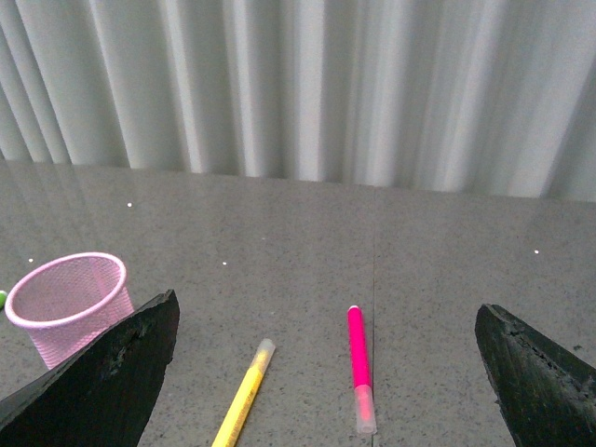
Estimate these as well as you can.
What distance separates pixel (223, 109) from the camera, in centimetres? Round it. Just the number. 70
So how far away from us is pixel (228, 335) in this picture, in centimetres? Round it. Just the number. 38
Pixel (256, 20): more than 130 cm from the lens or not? no
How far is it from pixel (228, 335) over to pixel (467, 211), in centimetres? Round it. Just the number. 43
